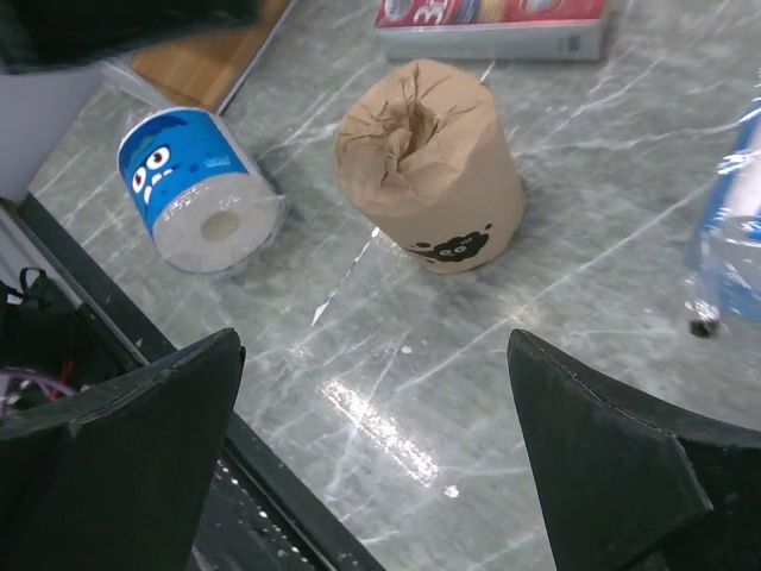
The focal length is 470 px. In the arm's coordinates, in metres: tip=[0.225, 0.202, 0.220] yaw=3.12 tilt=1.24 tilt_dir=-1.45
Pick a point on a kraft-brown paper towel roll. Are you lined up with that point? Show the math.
Kraft-brown paper towel roll: at (426, 169)
Going straight down, the gripper lands at: (495, 399)
Error right in the image ≈ -0.008 m
Error up in the image ≈ 0.116 m
Image right, in the arm's axes = (cos(yaw), sin(yaw)) = (cos(3.12), sin(3.12)) = (-1.000, 0.022)
Image up, in the arm's axes = (-sin(yaw), cos(yaw)) = (-0.022, -1.000)
Move = error right × image right + error up × image up = -0.008 × (-1.000, 0.022) + 0.116 × (-0.022, -1.000) = (0.005, -0.116) m
Goal = tip + move = (0.225, 0.202) + (0.005, -0.116) = (0.230, 0.086) m
Distance to move = √(0.005² + (-0.116)²) = 0.116 m
Lined up (within 0.02 m)? 0.116 ≥ 0.02, so no
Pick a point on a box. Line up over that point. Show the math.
Box: at (416, 29)
Going straight down, the gripper lands at: (495, 399)
Error right in the image ≈ -0.038 m
Error up in the image ≈ 0.312 m
Image right, in the arm's axes = (cos(yaw), sin(yaw)) = (cos(3.12), sin(3.12)) = (-1.000, 0.022)
Image up, in the arm's axes = (-sin(yaw), cos(yaw)) = (-0.022, -1.000)
Move = error right × image right + error up × image up = -0.038 × (-1.000, 0.022) + 0.312 × (-0.022, -1.000) = (0.031, -0.313) m
Goal = tip + move = (0.225, 0.202) + (0.031, -0.313) = (0.256, -0.111) m
Distance to move = √(0.031² + (-0.313)²) = 0.315 m
Lined up before the move (within 0.02 m)? 0.315 ≥ 0.02, so no
